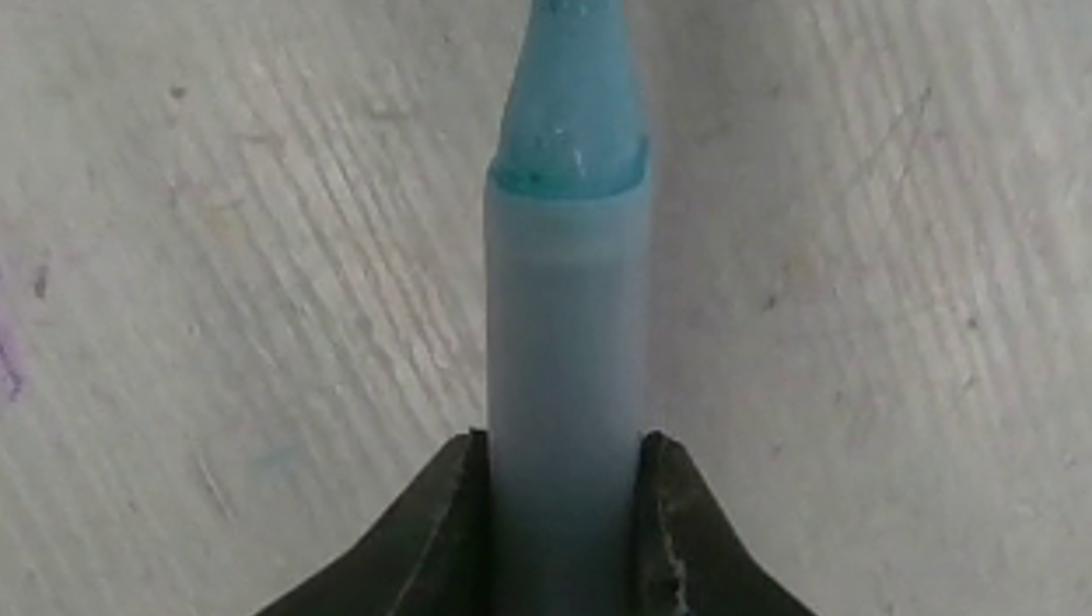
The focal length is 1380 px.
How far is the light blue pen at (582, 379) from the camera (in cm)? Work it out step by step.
Real size ≈ 1.4 cm
Endpoints: (488, 379), (642, 379)
Size in pixels = 642 - 488 = 154 px
Distance from the camera = focal length · real size / size in pixels = 1380 · 1.4 / 154 = 12.5 cm
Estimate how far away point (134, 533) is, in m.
0.200
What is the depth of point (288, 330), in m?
0.190
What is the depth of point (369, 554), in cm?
10.7
